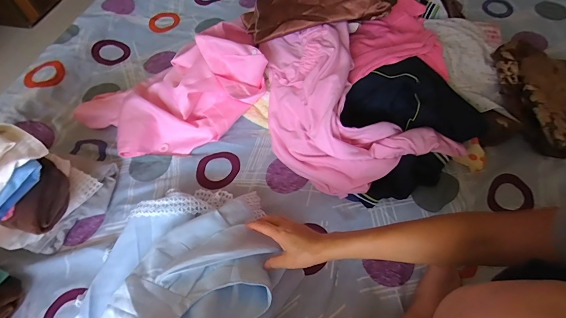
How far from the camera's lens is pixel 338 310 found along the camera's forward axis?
51.0 cm

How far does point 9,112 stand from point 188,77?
1.371 feet

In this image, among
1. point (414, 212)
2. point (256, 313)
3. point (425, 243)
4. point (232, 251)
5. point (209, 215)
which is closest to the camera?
point (425, 243)

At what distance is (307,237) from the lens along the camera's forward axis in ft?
1.509

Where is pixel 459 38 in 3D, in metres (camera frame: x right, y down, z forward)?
(0.422, -0.287, 0.745)

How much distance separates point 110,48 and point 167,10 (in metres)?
0.222

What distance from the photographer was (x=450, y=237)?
36.4cm

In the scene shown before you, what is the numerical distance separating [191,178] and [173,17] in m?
0.584

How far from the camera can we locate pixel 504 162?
2.090 ft

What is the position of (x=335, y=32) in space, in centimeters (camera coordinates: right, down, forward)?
(10.7, -25.7, 64.6)

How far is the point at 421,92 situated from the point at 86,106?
71.7 cm

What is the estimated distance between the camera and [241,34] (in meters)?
0.768

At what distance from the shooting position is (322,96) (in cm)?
57.0

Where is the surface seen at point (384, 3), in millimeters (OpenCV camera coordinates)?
(216, -327, 665)

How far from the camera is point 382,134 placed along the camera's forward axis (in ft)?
1.968

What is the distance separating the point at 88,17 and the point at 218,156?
60.7 centimetres

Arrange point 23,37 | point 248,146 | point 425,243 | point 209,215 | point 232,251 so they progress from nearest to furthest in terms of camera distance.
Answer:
point 425,243 < point 232,251 < point 209,215 < point 248,146 < point 23,37

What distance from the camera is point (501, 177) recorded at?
610 mm

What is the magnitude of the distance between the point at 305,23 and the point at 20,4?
5.271 feet

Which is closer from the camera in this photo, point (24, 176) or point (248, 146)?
point (24, 176)

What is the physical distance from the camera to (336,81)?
1.882 ft

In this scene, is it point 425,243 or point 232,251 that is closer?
point 425,243

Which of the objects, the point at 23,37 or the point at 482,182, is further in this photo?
the point at 23,37
